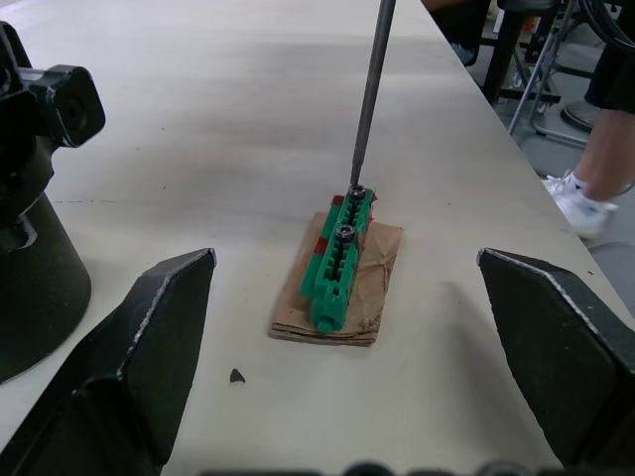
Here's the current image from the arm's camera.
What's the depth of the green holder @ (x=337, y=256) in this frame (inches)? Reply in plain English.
From the viewpoint of this photo, the green holder @ (x=337, y=256) is 4.2 in away.
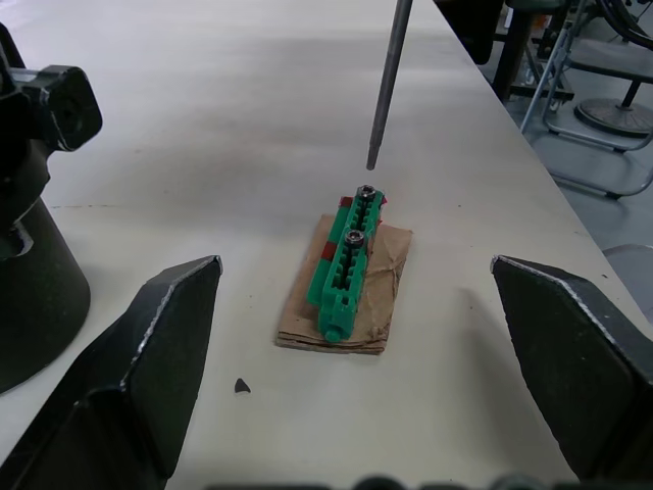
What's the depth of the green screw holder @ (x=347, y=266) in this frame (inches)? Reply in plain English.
From the viewpoint of this photo, the green screw holder @ (x=347, y=266) is 4.2 in away.
